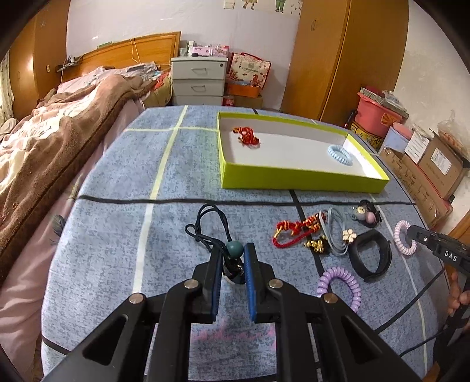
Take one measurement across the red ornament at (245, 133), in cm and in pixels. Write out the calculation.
True span ≈ 3.8 cm
Opposite edges: (239, 126), (255, 146)
Span in the image = √((255 - 239)² + (146 - 126)²) = 26 px
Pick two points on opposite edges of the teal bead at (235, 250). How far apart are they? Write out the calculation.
True span ≈ 1.2 cm
Opposite edges: (232, 240), (238, 257)
Span in the image = √((238 - 232)² + (257 - 240)²) = 18 px
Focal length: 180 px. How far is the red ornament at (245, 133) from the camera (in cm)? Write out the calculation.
Depth = focal length × true span / span in the image = 180 × 3.8 / 26 = 26.3 cm
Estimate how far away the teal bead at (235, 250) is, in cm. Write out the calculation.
Depth = focal length × true span / span in the image = 180 × 1.2 / 18 = 12.0 cm
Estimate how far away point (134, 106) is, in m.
0.621
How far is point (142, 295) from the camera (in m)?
0.062
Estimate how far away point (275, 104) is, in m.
1.641
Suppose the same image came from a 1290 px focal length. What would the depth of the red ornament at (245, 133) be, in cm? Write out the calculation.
Depth = focal length × true span / span in the image = 1290 × 3.8 / 26 = 188.5 cm
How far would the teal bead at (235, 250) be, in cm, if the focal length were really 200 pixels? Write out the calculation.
Depth = focal length × true span / span in the image = 200 × 1.2 / 18 = 13.3 cm
